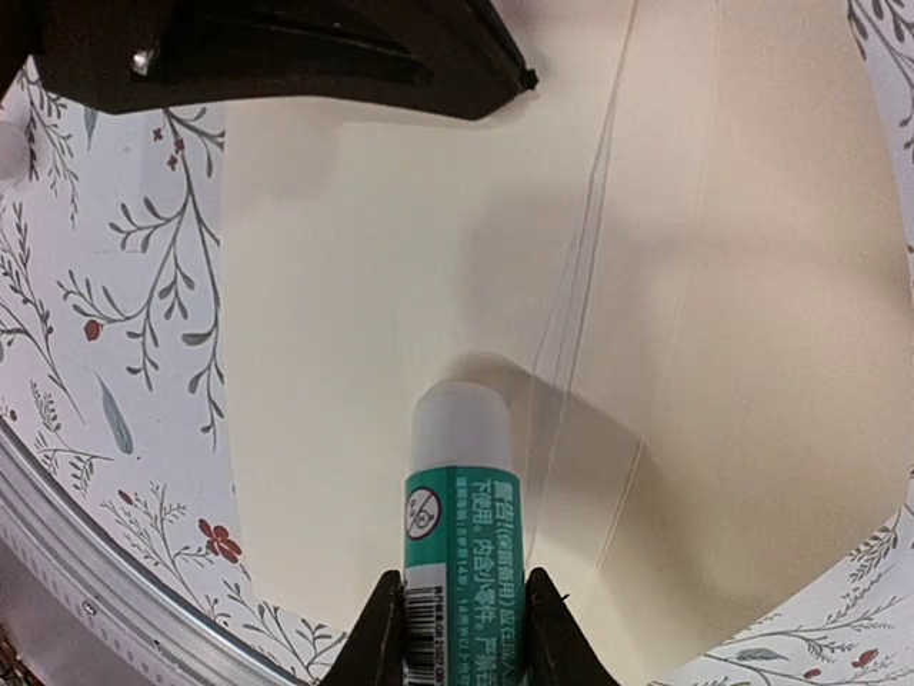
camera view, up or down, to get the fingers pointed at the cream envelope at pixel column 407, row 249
up

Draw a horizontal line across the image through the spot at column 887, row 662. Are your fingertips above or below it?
above

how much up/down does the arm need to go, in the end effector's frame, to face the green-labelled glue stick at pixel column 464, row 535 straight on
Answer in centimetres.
up: 2.3

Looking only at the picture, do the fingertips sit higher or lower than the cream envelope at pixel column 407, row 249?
lower

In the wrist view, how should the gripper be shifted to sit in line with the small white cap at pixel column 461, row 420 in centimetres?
left: 0.1, then up: 3.3

